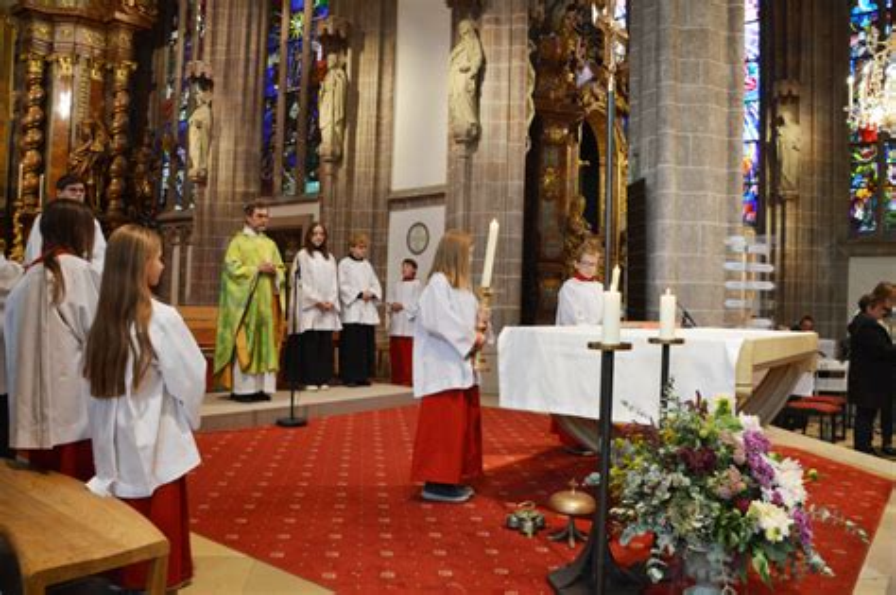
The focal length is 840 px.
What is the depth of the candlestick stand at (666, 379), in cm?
324.9
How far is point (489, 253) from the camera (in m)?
4.219
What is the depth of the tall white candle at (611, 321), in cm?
268.4
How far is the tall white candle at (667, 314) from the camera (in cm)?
316.2
